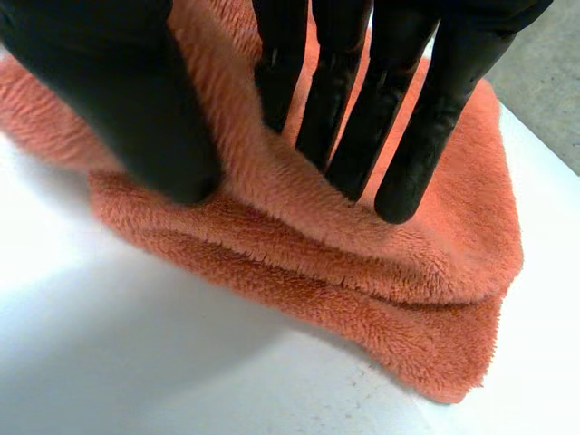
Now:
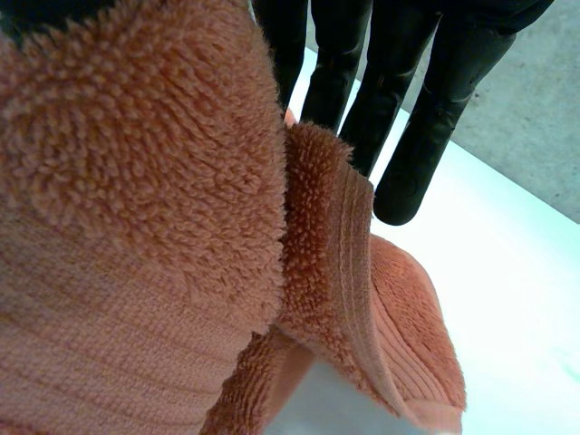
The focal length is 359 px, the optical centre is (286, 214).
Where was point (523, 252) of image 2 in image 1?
out of view
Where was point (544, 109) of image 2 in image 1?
out of view
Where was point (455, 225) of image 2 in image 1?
[566, 262]
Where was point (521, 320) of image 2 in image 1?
out of view
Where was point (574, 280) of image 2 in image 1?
out of view
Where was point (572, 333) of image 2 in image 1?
out of view
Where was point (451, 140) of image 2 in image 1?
[565, 164]
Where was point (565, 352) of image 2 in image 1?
out of view
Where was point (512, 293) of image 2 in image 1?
out of view
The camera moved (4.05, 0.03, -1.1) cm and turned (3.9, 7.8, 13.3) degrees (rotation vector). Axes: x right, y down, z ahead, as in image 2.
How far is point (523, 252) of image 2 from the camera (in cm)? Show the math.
Same point in image 1: out of view, so can't triangulate
Depth by eye ≈ 36.2 cm
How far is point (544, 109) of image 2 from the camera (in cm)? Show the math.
Same point in image 1: out of view, so can't triangulate
Depth by eye ≈ 51.4 cm
